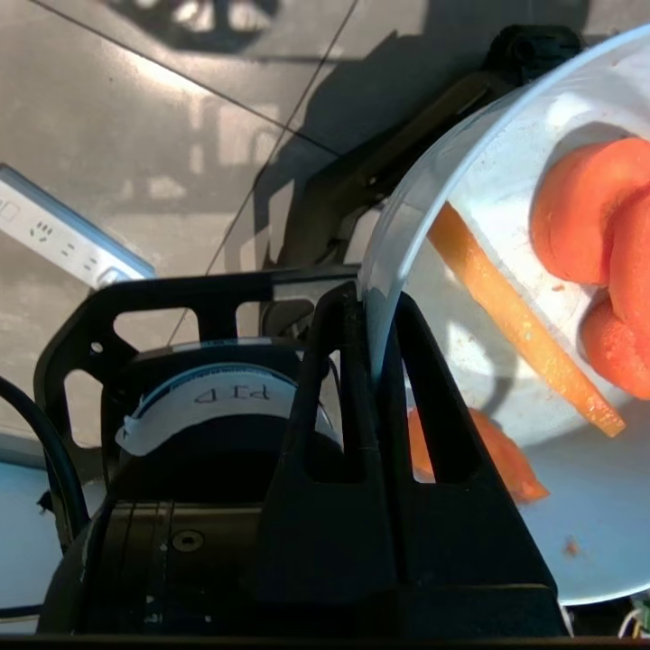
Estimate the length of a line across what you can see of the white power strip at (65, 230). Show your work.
True size ≈ 6.2 cm
Edge pixels: (46, 258), (77, 214)
Size in pixels = √((77 - 46)² + (258 - 214)²) = 54 px
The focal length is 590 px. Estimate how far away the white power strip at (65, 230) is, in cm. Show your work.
Depth = focal length · true size / size in pixels = 590 · 6.2 / 54 = 67.7 cm
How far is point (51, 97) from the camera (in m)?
0.592
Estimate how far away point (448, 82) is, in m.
0.639
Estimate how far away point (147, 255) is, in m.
0.724
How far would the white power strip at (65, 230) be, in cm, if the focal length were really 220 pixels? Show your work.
Depth = focal length · true size / size in pixels = 220 · 6.2 / 54 = 25.3 cm
